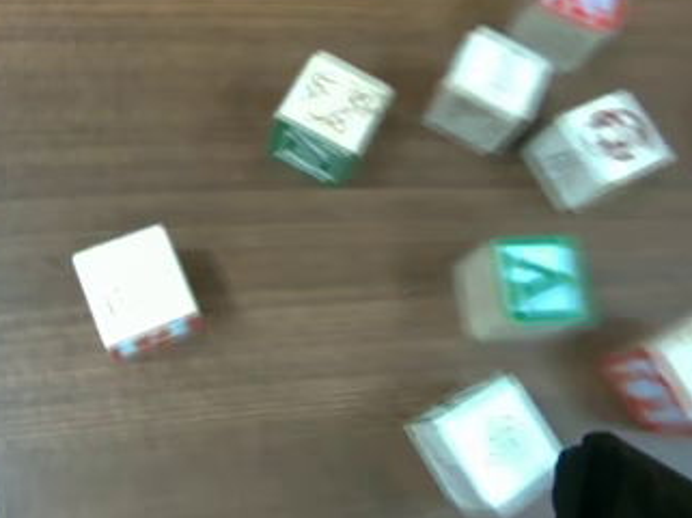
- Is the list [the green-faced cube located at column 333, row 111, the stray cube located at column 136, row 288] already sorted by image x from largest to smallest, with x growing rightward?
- Yes.
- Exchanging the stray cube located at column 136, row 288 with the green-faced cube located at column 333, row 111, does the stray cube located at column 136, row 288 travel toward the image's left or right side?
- Right.
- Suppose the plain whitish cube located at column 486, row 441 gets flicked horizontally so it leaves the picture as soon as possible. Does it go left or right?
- Right.
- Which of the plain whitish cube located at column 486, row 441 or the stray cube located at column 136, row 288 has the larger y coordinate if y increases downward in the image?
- The plain whitish cube.
